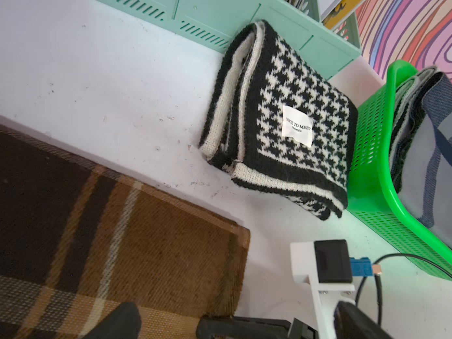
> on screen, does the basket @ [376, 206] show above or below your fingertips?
In the picture, the basket @ [376, 206] is above the fingertips.
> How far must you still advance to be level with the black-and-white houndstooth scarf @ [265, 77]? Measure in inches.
The black-and-white houndstooth scarf @ [265, 77] lies ahead of the gripper tips, along the gripper axis, by 8.3 inches.
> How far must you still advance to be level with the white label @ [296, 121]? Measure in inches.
The white label @ [296, 121] lies ahead of the gripper tips, along the gripper axis, by 8.8 inches.
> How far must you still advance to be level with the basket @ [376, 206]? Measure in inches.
The basket @ [376, 206] lies ahead of the gripper tips, along the gripper axis, by 7.5 inches.
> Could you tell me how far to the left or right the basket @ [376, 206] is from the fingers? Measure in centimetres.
The left-right offset of the basket @ [376, 206] with respect to the end effector is 19.0 centimetres to the right.
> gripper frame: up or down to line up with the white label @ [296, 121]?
For pointing at the white label @ [296, 121], the required vertical shift in gripper coordinates is up.
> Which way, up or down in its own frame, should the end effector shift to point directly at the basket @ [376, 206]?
To aim directly at the basket @ [376, 206], the end effector must shift, in its own frame, down.
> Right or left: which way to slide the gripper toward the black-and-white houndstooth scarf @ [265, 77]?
From the hand's current position, the black-and-white houndstooth scarf @ [265, 77] is to the right.
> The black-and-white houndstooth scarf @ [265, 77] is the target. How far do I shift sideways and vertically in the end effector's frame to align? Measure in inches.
The alignment correction needed for the black-and-white houndstooth scarf @ [265, 77] in gripper coordinates is 1.4 inches to the right and 3.3 inches up.
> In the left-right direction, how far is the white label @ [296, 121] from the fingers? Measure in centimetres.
The side offset from the fingertips to the white label @ [296, 121] works out to 7.8 centimetres to the right.
